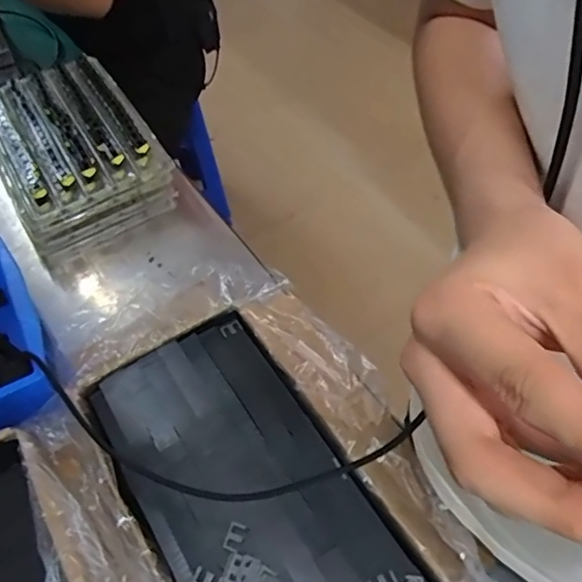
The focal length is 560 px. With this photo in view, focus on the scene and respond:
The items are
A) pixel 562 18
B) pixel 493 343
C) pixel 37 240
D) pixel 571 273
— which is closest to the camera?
pixel 493 343

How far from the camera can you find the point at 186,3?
1.154 m

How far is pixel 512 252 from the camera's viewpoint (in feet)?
0.714

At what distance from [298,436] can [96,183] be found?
0.456m

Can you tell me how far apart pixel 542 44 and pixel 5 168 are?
739mm

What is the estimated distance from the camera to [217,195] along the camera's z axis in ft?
4.958

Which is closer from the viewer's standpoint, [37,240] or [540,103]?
[540,103]

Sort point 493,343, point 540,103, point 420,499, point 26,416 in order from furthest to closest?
point 26,416
point 420,499
point 540,103
point 493,343

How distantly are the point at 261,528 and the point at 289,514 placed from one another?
0.030 metres

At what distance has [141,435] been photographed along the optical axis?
1.870ft

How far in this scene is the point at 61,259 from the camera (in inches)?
30.52

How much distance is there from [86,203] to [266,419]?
1.277 ft

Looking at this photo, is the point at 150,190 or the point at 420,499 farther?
the point at 150,190

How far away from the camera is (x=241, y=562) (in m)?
0.493

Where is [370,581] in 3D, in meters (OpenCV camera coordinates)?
(0.068, 0.255, 0.499)

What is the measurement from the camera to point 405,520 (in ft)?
1.706

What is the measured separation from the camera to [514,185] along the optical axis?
27.3cm

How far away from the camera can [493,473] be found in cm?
18.1

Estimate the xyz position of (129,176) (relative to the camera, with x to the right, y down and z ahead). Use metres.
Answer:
(-0.231, -0.164, 0.772)

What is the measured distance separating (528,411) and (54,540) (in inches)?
18.51

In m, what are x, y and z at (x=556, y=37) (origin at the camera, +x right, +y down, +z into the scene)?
(0.129, -0.124, 0.281)

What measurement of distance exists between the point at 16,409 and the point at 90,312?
0.563ft

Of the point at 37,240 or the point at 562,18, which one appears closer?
the point at 562,18
